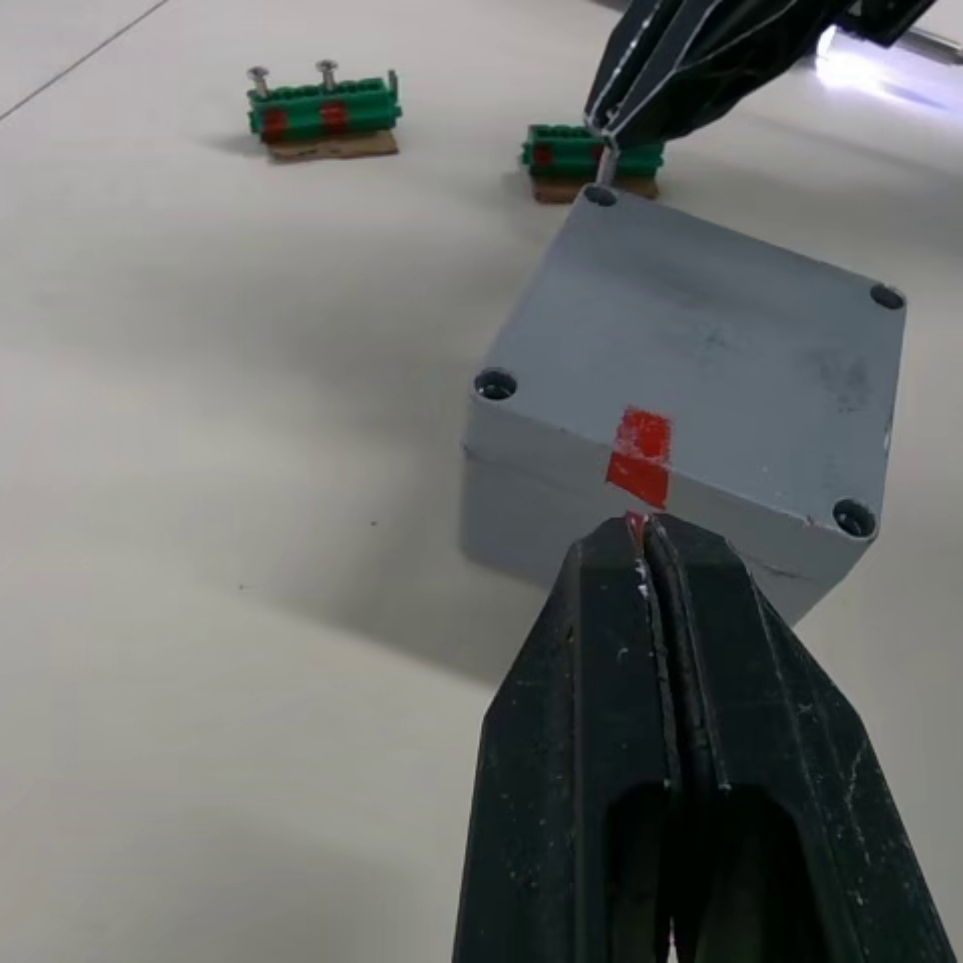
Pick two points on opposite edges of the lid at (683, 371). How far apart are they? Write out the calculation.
True span ≈ 7.8 cm
Edges: (515, 309), (888, 447)
Span in the image = √((888 − 515)² + (447 − 309)²) = 398 px
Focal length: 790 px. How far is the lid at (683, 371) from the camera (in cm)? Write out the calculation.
Depth = focal length × true span / span in the image = 790 × 7.8 / 398 = 15.5 cm
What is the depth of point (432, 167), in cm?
26.7
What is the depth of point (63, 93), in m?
0.259
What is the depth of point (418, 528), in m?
0.185
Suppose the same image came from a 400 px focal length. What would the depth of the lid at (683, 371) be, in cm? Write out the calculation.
Depth = focal length × true span / span in the image = 400 × 7.8 / 398 = 7.8 cm
